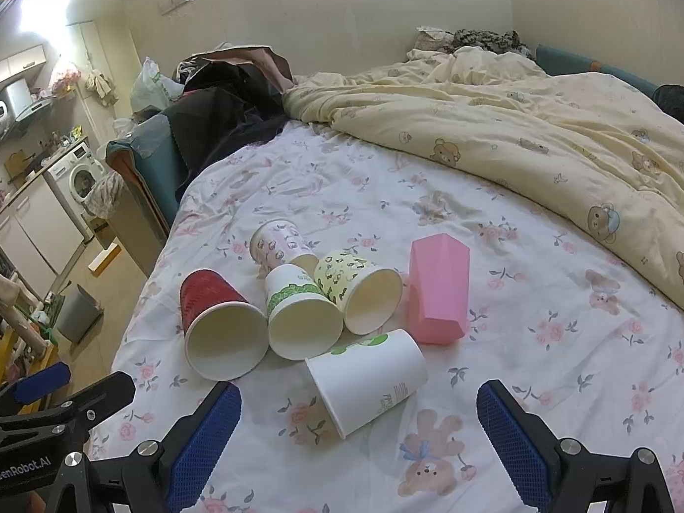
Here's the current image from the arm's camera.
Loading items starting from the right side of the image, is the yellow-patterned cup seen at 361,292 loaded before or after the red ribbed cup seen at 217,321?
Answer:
Before.
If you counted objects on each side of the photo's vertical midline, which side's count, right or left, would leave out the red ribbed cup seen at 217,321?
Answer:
Right.
